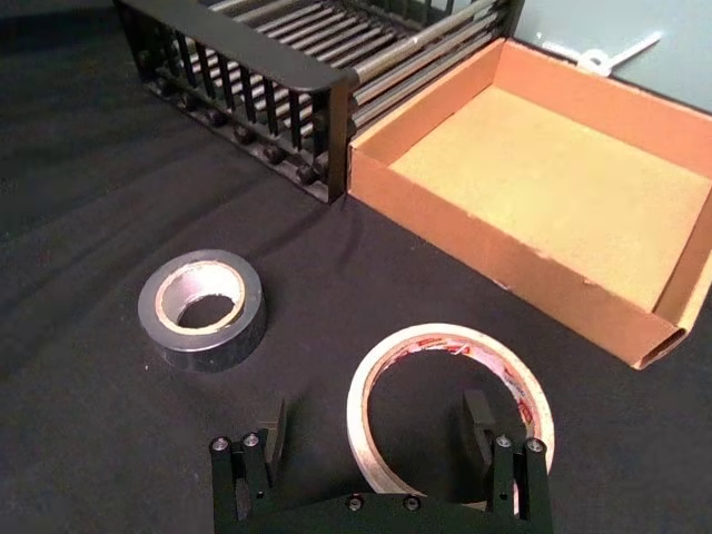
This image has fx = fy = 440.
depth order the spot at pixel x=492, y=376 vs the spot at pixel x=522, y=170 - farther:
The spot at pixel x=522, y=170.
the spot at pixel x=464, y=514 depth value:
11.7 cm.
Euclidean the spot at pixel x=614, y=480–the spot at pixel x=522, y=170:
20.9 cm.
